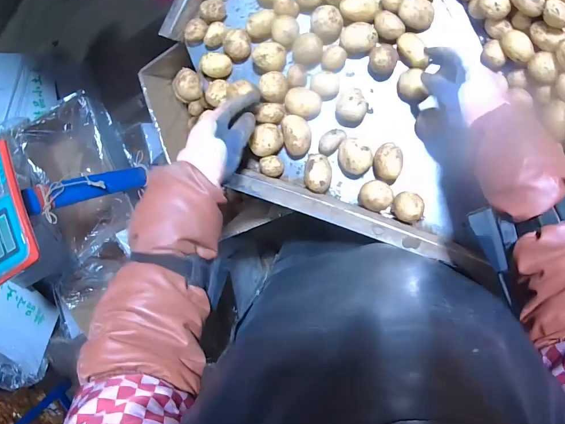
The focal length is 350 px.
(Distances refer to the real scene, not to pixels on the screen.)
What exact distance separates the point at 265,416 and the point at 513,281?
291 mm

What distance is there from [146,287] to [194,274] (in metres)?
0.066

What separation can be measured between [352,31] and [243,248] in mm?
983

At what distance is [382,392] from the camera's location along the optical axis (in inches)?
5.94

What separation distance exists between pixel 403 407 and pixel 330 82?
44.5 cm

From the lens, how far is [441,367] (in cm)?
16.3

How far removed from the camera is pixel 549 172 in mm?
267

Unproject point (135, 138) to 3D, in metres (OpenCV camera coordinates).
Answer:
(-0.540, -0.276, 1.194)

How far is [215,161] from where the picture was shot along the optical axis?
16.60 inches

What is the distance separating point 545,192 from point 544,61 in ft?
0.759

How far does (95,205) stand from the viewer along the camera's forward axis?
1.092 meters

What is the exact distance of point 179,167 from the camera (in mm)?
394

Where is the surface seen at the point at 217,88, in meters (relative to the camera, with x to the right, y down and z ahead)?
(-0.104, -0.193, 0.522)

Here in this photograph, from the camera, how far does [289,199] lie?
0.503m

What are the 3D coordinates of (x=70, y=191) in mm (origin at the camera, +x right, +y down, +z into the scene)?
(-499, -58, 718)

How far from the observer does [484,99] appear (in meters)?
0.309

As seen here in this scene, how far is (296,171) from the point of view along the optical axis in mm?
546
